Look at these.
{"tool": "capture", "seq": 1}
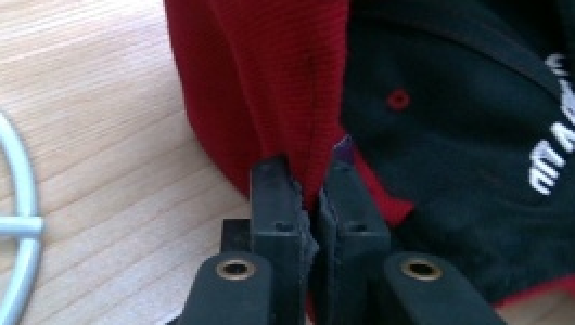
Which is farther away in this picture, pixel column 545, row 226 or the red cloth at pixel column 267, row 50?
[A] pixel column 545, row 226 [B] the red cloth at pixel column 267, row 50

A

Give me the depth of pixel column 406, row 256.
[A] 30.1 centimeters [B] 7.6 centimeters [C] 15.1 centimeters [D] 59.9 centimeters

B

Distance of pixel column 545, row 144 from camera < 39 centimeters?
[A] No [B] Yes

B

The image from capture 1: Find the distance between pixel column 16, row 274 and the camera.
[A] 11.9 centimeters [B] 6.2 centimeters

A

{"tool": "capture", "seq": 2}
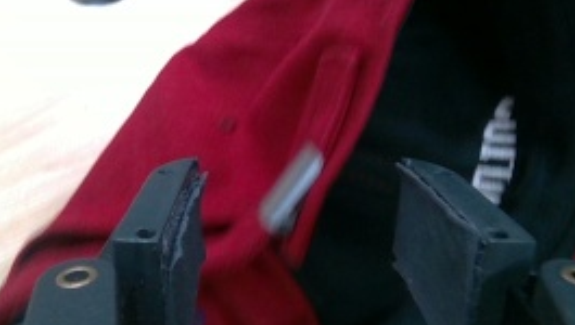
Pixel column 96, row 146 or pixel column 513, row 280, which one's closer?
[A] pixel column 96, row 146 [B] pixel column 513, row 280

B

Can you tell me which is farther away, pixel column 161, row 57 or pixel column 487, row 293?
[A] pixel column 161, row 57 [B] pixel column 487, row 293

A

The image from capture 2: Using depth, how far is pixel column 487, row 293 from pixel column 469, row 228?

1.0 centimeters

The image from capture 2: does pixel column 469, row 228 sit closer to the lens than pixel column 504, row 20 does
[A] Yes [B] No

A

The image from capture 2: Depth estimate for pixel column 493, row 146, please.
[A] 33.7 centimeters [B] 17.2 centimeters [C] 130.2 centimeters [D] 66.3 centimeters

B

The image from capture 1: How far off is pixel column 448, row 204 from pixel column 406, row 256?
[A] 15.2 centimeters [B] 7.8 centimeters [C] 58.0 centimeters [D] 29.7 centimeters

B

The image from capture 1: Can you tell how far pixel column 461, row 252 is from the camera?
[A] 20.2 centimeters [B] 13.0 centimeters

B

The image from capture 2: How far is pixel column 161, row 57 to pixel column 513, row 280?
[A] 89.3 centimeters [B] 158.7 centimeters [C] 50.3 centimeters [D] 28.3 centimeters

D

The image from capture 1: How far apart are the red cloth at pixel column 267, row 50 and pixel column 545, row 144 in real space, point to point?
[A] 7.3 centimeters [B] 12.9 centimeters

B

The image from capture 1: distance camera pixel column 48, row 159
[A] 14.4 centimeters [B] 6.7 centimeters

A

